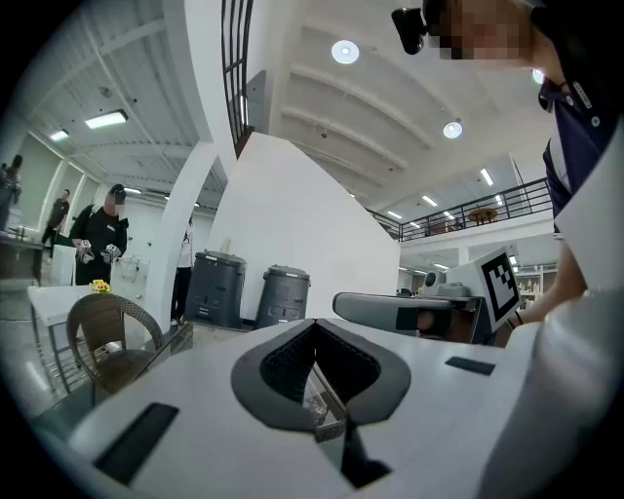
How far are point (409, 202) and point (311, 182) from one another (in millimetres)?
5871

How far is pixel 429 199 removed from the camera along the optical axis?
5.428 meters

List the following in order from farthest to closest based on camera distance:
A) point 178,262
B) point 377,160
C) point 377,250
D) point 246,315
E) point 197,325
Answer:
point 377,160 → point 377,250 → point 246,315 → point 178,262 → point 197,325

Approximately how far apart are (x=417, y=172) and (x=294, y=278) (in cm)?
618.3

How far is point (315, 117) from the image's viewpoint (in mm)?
3860

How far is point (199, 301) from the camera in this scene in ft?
4.043

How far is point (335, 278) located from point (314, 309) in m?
0.655

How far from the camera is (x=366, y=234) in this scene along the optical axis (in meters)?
2.943

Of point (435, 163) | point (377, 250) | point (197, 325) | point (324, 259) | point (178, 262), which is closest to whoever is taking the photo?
point (197, 325)

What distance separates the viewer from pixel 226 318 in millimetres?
1341

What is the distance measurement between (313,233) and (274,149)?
1.839 meters

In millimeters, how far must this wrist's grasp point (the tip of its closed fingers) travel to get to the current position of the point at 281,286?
1536

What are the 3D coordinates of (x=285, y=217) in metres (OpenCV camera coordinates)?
(-0.466, -0.503, 2.397)

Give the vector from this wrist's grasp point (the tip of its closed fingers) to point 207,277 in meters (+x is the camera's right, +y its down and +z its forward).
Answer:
(-1.086, 0.247, 1.183)

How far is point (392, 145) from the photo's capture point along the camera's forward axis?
4323mm

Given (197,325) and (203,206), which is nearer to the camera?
(197,325)

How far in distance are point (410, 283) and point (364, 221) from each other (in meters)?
7.785

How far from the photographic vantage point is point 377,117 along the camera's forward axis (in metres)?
3.424

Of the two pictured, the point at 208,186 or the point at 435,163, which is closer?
the point at 208,186

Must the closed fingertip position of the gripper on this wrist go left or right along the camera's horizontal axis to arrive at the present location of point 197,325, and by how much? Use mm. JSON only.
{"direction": "left", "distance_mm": 606}

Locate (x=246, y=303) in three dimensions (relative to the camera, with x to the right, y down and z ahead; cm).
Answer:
(-101.3, 84.8, 203.5)

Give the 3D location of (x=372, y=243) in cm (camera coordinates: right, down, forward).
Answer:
(126.8, -9.9, 298.3)

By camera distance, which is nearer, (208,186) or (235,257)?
(235,257)

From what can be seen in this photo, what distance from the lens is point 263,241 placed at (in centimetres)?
223.8

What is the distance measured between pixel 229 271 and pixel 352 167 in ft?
20.395

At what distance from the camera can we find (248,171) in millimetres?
2292

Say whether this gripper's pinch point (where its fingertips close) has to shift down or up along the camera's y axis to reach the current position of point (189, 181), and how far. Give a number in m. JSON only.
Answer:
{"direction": "up", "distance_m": 0.764}
